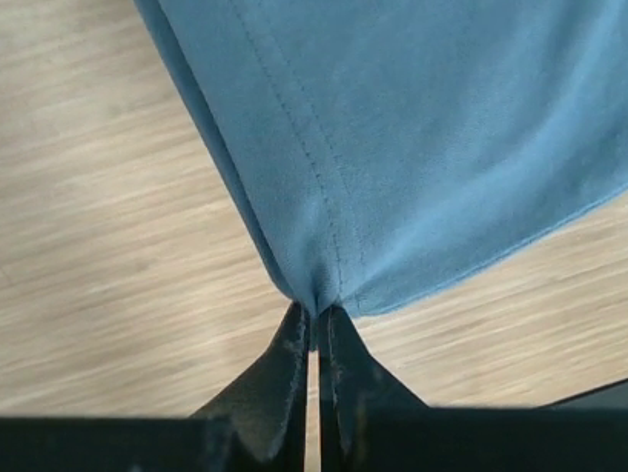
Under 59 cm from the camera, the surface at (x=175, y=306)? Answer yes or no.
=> yes
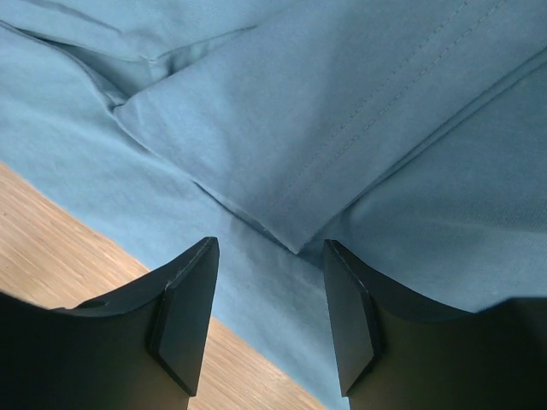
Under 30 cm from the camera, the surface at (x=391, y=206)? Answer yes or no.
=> yes
